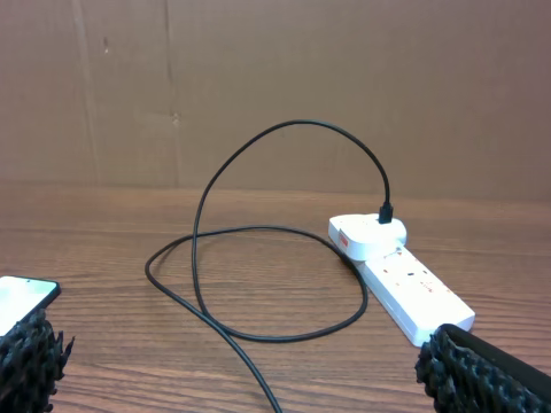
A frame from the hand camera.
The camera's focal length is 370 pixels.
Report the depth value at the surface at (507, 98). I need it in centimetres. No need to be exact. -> 56
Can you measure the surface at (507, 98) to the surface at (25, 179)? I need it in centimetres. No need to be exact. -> 80
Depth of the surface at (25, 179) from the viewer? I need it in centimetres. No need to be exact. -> 64
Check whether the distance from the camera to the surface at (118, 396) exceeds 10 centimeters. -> Yes
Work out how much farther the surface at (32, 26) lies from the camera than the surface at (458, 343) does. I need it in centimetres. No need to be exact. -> 45
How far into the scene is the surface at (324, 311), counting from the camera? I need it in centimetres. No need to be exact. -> 37
